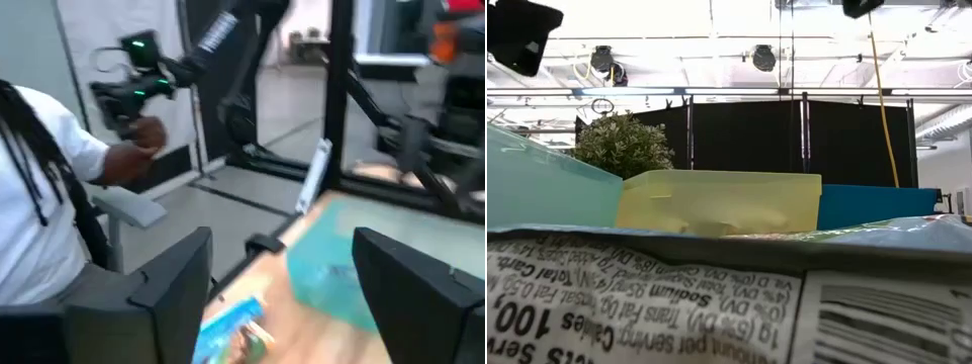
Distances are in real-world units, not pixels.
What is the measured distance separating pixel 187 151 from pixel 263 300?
2462 mm

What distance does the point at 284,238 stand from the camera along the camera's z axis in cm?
53.7

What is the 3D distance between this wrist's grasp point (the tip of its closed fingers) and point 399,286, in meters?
0.040

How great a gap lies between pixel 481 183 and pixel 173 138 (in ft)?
8.066

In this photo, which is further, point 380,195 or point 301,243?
point 380,195

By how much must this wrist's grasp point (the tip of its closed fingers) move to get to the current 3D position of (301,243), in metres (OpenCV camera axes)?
(0.062, 0.060, 0.311)

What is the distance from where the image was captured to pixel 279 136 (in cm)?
356.5

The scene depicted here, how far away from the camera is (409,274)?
73 millimetres

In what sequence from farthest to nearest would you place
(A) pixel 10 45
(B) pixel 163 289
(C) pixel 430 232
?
1. (A) pixel 10 45
2. (C) pixel 430 232
3. (B) pixel 163 289

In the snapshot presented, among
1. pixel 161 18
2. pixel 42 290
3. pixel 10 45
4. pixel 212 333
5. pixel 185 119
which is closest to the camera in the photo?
pixel 212 333

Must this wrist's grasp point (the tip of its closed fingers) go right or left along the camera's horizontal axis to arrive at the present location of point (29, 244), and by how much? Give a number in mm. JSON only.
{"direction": "left", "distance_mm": 457}

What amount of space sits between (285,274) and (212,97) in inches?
100.97

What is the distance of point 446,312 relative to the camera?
0.062m

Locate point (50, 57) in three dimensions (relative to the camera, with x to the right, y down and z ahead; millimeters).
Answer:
(-1100, -713, 1896)

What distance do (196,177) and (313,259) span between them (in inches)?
98.76

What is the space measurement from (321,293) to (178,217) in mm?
1970

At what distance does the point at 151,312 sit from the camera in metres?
0.058

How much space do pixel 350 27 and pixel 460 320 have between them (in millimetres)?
583

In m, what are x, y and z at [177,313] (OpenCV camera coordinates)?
(-0.014, 0.028, 0.071)

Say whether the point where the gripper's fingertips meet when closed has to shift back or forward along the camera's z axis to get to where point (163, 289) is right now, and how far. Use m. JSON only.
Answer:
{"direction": "back", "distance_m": 0.044}

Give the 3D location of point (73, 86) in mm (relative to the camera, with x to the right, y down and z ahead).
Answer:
(-1024, -578, 2007)

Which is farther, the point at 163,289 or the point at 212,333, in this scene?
the point at 212,333

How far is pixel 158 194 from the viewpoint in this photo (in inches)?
101.75

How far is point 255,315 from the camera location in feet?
1.219

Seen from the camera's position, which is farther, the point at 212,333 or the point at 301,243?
the point at 301,243

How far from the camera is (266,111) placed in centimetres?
368.8

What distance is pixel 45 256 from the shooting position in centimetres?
72.6
